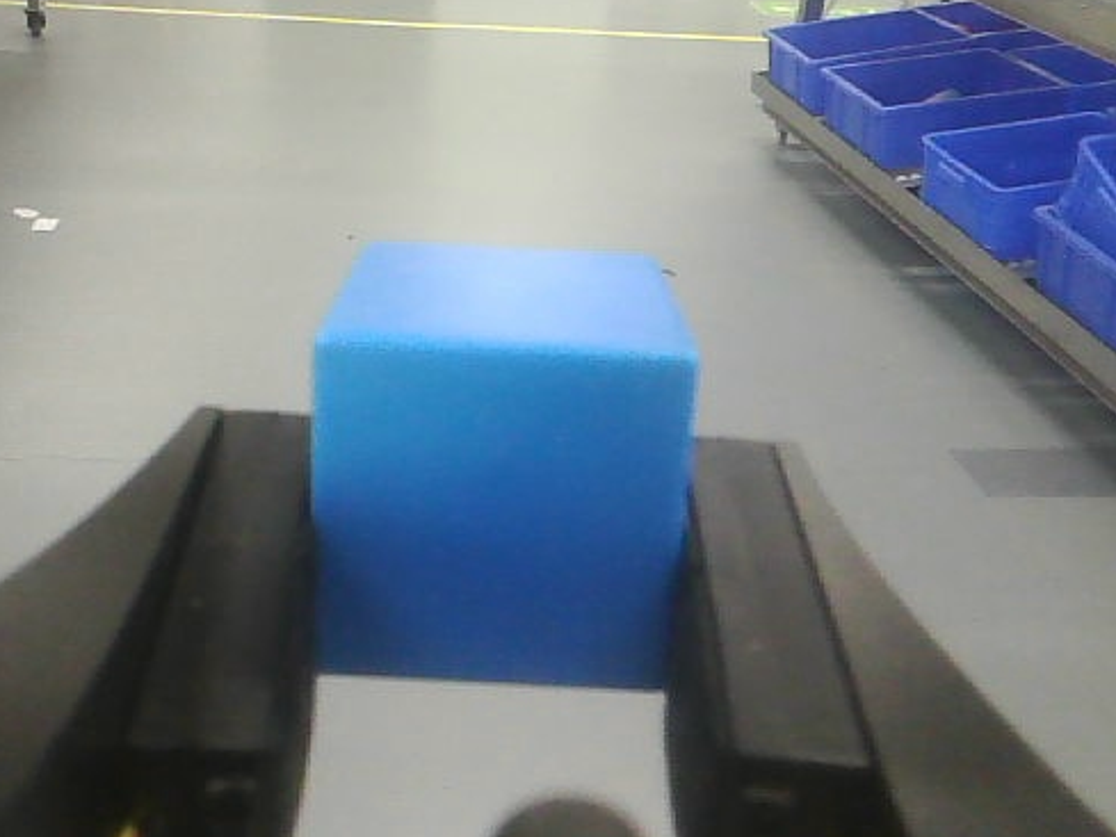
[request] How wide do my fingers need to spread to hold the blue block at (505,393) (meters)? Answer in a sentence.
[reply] To fit around the blue block at (505,393), the fingers should spread 0.033 meters.
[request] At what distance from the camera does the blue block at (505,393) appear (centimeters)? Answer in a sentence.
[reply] The blue block at (505,393) has a depth from the camera of 9.5 centimeters.
